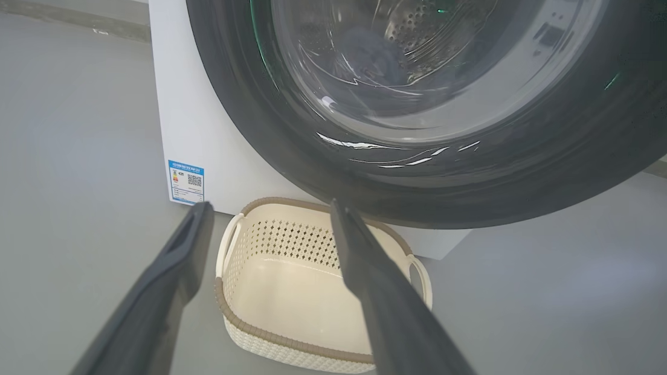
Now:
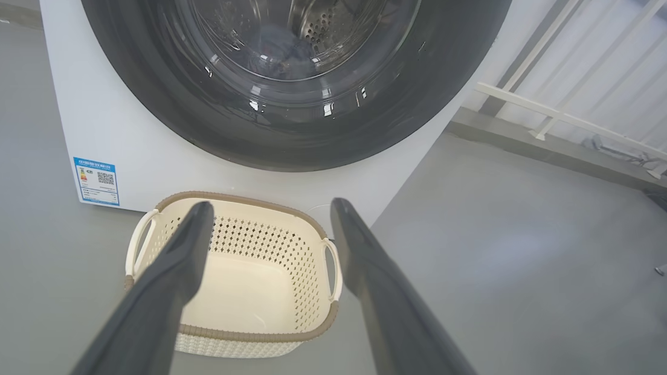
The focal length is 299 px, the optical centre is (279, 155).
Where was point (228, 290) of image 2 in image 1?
[304, 298]
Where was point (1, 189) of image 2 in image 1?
[104, 185]
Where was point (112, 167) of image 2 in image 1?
[201, 170]
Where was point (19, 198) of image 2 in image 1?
[119, 194]
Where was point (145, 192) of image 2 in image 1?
[228, 195]
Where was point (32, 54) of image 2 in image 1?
[128, 63]
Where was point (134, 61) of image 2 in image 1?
[232, 73]
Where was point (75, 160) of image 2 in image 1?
[169, 162]
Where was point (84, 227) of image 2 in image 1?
[173, 224]
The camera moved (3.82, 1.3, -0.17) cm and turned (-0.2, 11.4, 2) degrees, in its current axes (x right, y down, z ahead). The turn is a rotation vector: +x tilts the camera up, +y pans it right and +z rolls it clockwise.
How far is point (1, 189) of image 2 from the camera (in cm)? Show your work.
Match in image 1: (104, 185)
Lens distortion: too large to triangulate
Depth by eye: about 53.7 cm
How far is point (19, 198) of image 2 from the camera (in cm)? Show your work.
Match in image 1: (119, 194)
Lens distortion: too large to triangulate
Depth by eye: about 53.7 cm
